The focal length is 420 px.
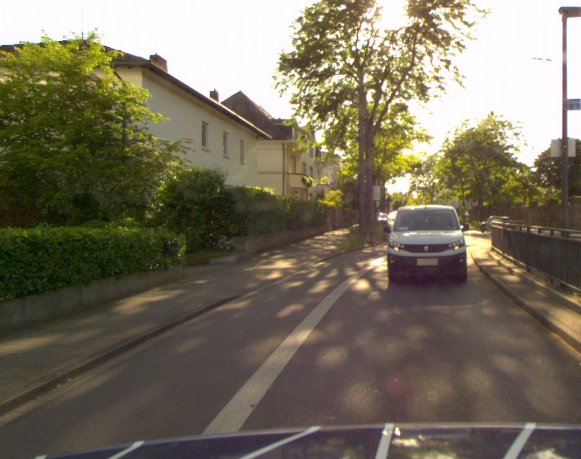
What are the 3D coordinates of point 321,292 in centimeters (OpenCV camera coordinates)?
(77, 136, 921)

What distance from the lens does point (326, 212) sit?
1121 inches

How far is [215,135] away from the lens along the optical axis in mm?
24229

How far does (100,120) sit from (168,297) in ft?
30.8

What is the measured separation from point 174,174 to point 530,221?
34638 millimetres

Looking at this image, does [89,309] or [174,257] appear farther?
[174,257]

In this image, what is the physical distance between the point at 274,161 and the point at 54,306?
33591 mm

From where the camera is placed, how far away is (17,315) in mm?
6356

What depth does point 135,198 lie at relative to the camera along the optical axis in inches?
592

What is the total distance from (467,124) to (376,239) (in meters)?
28.8

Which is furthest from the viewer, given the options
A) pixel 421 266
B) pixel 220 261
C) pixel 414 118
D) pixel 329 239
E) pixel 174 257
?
pixel 414 118

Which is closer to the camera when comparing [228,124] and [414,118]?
[228,124]

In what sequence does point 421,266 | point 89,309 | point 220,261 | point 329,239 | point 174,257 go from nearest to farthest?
point 89,309
point 421,266
point 174,257
point 220,261
point 329,239

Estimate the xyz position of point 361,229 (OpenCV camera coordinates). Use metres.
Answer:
(4.22, 0.04, 23.49)

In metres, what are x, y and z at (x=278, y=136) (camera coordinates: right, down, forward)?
(-0.65, -8.52, 39.30)

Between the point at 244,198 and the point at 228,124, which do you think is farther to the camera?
the point at 228,124

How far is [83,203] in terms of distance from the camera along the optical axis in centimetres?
1572

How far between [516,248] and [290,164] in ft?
107

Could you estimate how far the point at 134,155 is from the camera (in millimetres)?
17878

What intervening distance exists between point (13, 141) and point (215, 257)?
7.41m

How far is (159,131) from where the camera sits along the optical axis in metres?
19.0

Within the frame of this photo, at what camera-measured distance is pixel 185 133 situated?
21052 mm

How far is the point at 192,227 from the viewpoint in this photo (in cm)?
1468
